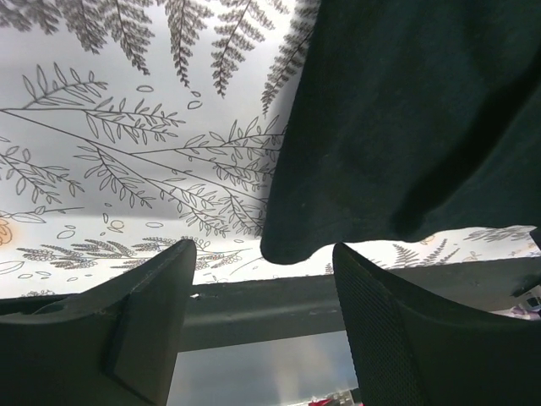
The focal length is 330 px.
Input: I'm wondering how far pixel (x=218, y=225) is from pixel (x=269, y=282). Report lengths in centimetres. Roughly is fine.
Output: Around 8 cm, point to point.
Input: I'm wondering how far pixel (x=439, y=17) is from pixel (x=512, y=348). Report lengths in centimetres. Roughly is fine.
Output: Around 11 cm, point to point.
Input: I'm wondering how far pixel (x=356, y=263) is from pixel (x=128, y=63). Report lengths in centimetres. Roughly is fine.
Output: Around 10 cm, point to point.
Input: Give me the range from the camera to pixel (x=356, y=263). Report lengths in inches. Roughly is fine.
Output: Somewhere near 4 in.
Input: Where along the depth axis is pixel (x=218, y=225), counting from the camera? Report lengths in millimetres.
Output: It's 171 mm away.
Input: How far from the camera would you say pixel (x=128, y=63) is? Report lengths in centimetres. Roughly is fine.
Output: Looks like 10 cm.
